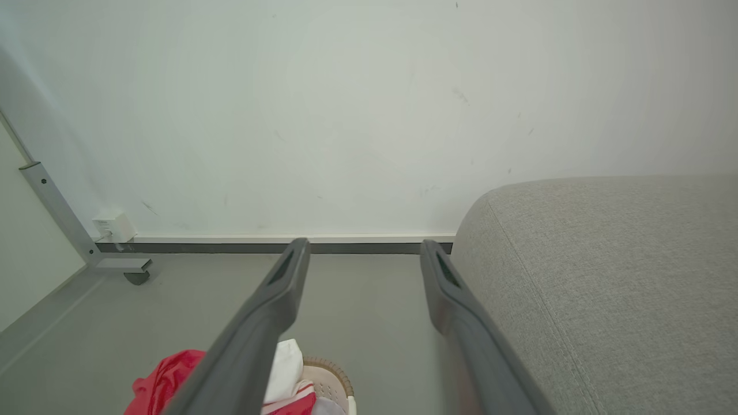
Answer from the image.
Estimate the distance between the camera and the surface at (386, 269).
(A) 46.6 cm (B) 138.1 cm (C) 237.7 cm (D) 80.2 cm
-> D
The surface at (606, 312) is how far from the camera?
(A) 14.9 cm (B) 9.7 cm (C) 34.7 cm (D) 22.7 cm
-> D
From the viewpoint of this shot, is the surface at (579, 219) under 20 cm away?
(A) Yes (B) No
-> B
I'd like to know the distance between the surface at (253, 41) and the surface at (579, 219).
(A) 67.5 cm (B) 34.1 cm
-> A
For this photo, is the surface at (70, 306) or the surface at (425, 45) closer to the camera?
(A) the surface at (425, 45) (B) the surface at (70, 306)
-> A
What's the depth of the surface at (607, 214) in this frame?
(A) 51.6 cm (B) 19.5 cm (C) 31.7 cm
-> C
